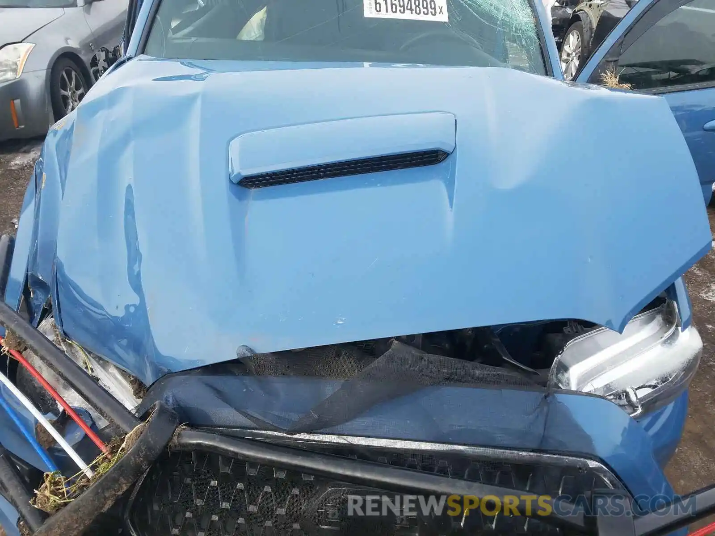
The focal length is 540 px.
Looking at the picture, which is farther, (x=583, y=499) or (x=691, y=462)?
(x=691, y=462)

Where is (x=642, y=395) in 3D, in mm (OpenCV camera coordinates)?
(673, 301, 1286)

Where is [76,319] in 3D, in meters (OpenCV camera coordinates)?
(-0.72, 0.13, 1.39)

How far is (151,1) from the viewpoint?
7.85ft

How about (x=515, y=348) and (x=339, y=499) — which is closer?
(x=339, y=499)

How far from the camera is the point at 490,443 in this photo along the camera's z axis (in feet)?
3.67

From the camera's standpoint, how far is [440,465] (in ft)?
3.56

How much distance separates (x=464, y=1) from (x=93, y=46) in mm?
3768

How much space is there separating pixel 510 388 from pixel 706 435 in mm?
1653

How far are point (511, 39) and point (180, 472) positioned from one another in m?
2.09

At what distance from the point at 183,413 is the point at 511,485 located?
68 centimetres

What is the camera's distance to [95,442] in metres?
1.09

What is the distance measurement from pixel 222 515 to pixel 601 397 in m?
0.84

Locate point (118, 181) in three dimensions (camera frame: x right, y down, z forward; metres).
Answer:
(-0.63, -0.23, 1.44)

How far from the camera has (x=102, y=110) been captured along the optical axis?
1.62 m

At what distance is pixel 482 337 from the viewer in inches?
56.1

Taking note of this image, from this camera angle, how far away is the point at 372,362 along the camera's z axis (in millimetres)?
1227

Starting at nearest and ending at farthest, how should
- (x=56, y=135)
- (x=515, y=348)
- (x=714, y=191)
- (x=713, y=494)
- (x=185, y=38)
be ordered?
1. (x=713, y=494)
2. (x=515, y=348)
3. (x=56, y=135)
4. (x=185, y=38)
5. (x=714, y=191)

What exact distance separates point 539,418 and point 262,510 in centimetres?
59

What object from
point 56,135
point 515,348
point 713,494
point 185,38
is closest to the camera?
point 713,494

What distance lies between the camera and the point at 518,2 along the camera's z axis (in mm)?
2408

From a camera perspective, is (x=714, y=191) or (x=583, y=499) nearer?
(x=583, y=499)

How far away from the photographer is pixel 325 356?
4.18 ft
